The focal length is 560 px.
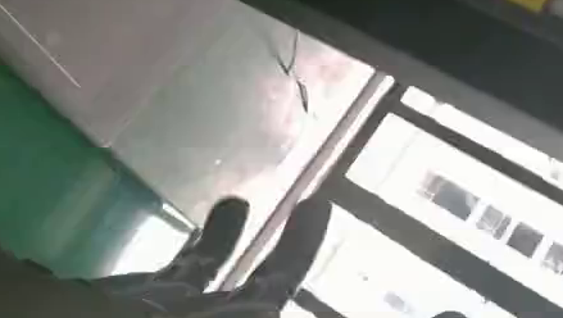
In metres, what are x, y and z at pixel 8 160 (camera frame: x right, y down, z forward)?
(-0.163, 0.002, 0.347)

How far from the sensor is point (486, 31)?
12.80 inches

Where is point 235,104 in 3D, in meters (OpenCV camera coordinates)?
(-0.042, -0.051, 0.537)

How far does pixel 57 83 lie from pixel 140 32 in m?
0.066

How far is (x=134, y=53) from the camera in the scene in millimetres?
381

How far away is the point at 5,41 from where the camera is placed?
0.299m

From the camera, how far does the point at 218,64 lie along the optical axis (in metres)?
0.475

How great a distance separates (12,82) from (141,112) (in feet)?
0.372

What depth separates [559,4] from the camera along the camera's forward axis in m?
0.321

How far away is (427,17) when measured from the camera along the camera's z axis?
1.107ft

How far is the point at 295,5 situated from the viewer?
14.52 inches

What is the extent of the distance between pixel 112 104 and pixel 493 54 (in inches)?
9.87

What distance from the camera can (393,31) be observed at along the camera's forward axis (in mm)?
340

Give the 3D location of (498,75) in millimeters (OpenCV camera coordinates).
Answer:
(125, -49, 314)

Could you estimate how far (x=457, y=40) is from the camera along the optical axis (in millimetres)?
327
